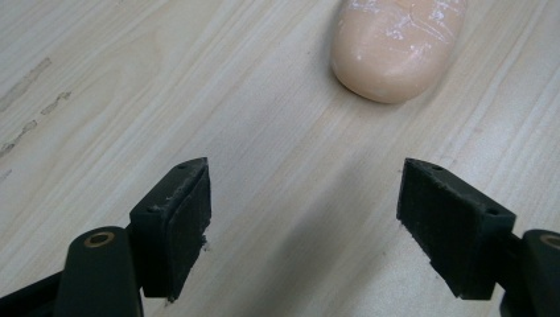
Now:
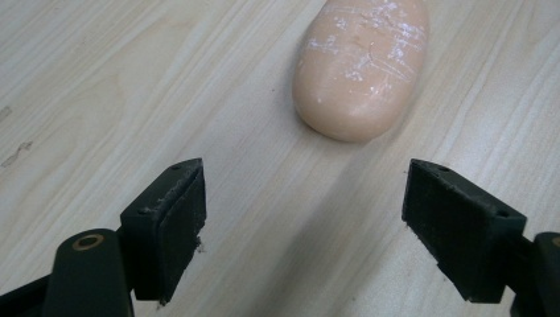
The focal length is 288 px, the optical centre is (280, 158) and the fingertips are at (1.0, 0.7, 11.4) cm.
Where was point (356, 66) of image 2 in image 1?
[397, 25]
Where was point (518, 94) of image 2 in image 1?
[552, 67]
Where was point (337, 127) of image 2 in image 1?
[375, 84]
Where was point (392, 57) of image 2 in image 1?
[433, 18]
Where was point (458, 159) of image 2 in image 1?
[491, 125]
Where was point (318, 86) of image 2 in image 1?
[359, 43]
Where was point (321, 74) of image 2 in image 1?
[362, 32]
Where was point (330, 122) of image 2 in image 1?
[369, 79]
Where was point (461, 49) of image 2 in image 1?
[497, 21]
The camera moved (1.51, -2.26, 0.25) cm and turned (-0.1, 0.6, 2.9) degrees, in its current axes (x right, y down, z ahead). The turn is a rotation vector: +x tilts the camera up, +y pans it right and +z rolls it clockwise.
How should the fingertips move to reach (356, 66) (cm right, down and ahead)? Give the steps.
In image 1: (397, 25)
Lens distortion: small
With the camera's turn undone = (397, 25) rotated by (0.1, -0.6, -2.9) degrees = (387, 19)
Shift in y = 19 − 66 = -47 px
Pixels from centre = 19 − 158 = -139 px
Depth = (focal length × move down − pixels from centre × move ahead) ÷ shift = (288 × (-2.26) − (-139) × 0.25) ÷ (-47) = (-650.88 − (-34.75)) ÷ (-47) = -616.13 ÷ (-47) = 13.1 cm
Right of the camera = (x − centre x) × depth ÷ focal length = (356 − 280) × 13.1 ÷ 288 = 3.5 cm
Down from the camera = (y − centre y) × depth ÷ focal length = (66 − 158) × 13.1 ÷ 288 = -4.2 cm
Offset = (right, down, depth) − fingertips = (3.5, -4.2, 13.1) − (1.0, 0.7, 11.4) = (2.5, -4.9, 1.7) cm
Between the fingers? no
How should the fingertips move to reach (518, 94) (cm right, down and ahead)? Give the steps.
In image 1: (552, 67)
Lens distortion: small
With the camera's turn undone = (552, 67) rotated by (0.1, -0.6, -2.9) degrees = (542, 54)
Shift in y = 54 − 94 = -40 px
Pixels from centre = 54 − 158 = -104 px
Depth = (focal length × move down − pixels from centre × move ahead) ÷ shift = (288 × (-2.26) − (-104) × 0.25) ÷ (-40) = (-650.88 − (-26)) ÷ (-40) = -624.88 ÷ (-40) = 15.6 cm
Right of the camera ≈ 13.1 cm
Down from the camera ≈ -3.5 cm
Offset = (right, down, depth) − fingertips = (13.1, -3.5, 15.6) − (1.0, 0.7, 11.4) = (12.1, -4.2, 4.2) cm
Between the fingers? no
